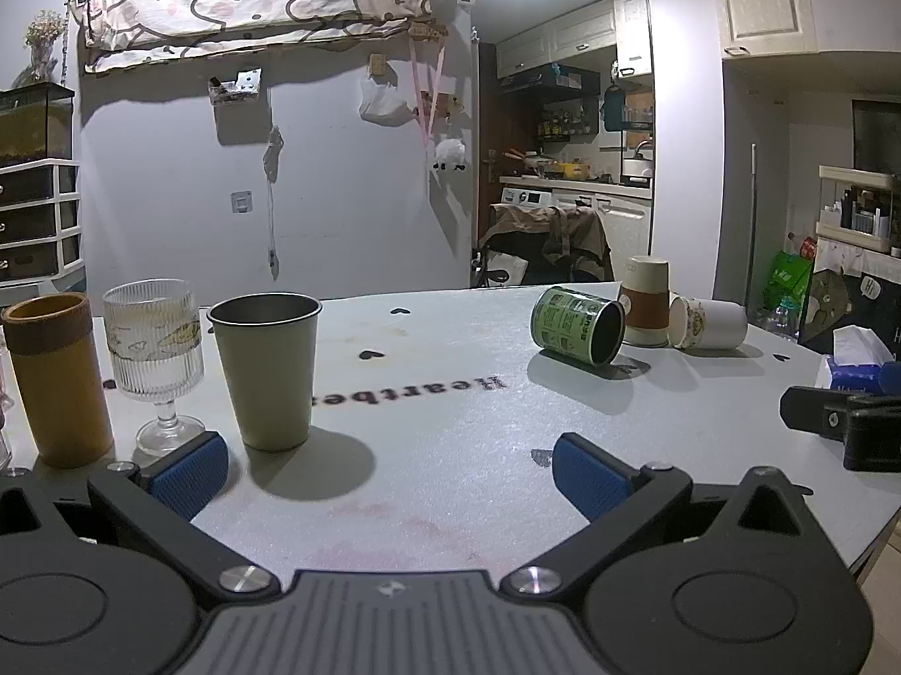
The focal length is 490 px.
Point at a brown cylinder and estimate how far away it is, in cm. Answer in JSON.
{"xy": [48, 333], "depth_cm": 28.0}
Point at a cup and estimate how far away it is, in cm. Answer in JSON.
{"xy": [268, 333], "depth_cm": 31.7}
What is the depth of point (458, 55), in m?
1.26
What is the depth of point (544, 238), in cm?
144.8
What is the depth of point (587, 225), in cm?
145.9
